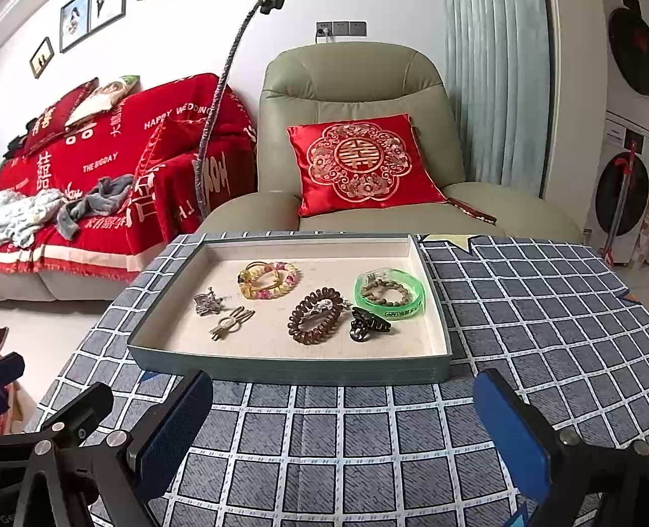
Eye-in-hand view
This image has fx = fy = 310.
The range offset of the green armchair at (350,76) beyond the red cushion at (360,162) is 6 inches.
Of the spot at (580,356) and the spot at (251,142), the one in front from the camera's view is the spot at (580,356).
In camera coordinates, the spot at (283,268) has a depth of 15 inches.
